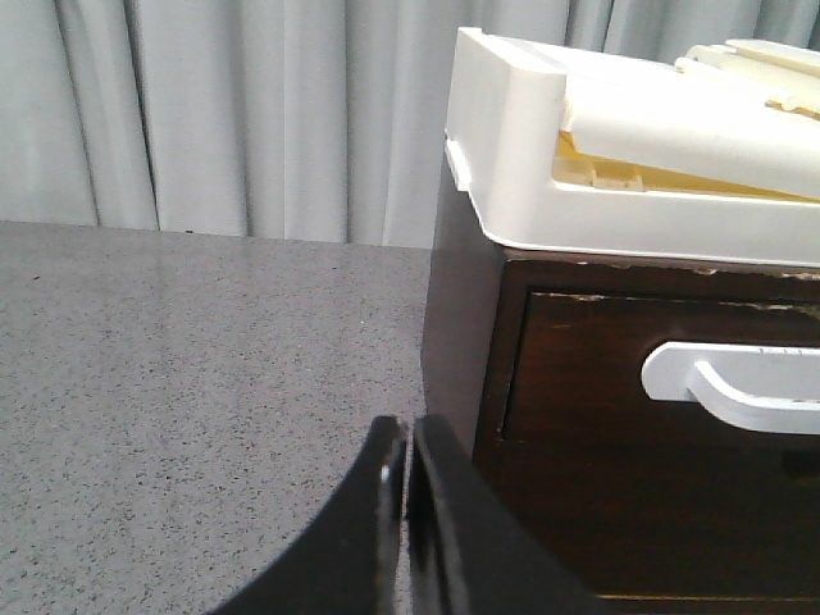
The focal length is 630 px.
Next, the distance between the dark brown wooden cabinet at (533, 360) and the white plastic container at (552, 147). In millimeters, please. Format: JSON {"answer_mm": 93}
